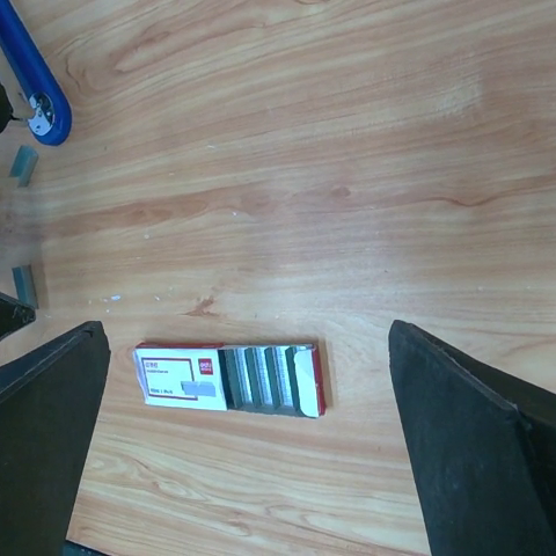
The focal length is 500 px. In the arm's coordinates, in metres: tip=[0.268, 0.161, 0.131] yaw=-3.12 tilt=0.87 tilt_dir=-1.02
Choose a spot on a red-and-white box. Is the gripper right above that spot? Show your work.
Red-and-white box: at (231, 379)
Where the gripper would land: (362, 277)
Gap right in the picture ≈ -0.077 m
Gap up in the picture ≈ -0.066 m
Picture right, in the arm's axes = (cos(yaw), sin(yaw)) = (cos(-3.12), sin(-3.12)) = (-1.000, -0.022)
Picture up, in the arm's axes = (-sin(yaw), cos(yaw)) = (0.022, -1.000)
Move = gap right × picture right + gap up × picture up = -0.077 × (-1.000, -0.022) + (-0.066) × (0.022, -1.000) = (0.076, 0.068) m
New position = tip + move = (0.268, 0.161) + (0.076, 0.068) = (0.344, 0.229) m
Length of the move = √(0.076² + 0.068²) = 0.102 m
Lined up (within 0.02 m)? 0.102 ≥ 0.02, so no
